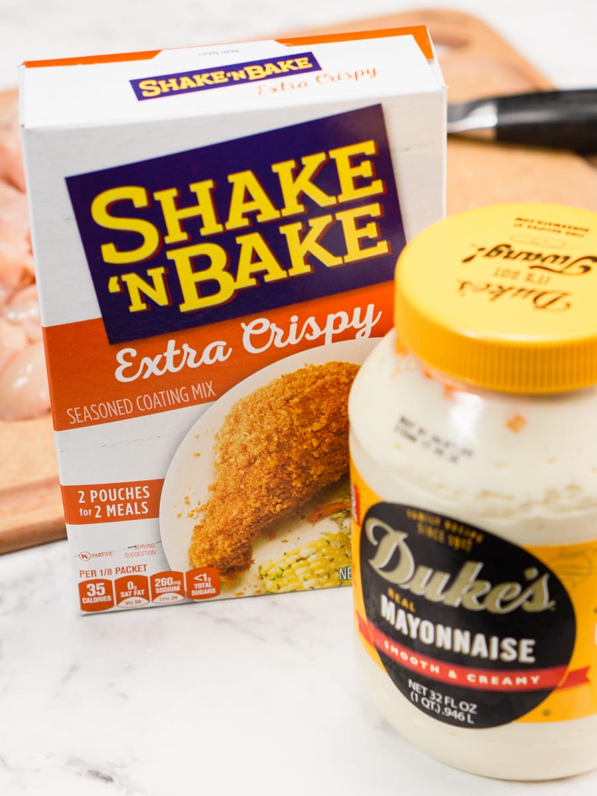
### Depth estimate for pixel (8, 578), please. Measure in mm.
536

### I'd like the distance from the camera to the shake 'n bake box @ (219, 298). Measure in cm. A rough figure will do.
47

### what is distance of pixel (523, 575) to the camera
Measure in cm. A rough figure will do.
41

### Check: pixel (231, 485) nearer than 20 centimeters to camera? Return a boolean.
False

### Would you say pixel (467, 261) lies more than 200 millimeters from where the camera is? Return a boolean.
True

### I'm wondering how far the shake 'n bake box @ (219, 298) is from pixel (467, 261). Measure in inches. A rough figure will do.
3

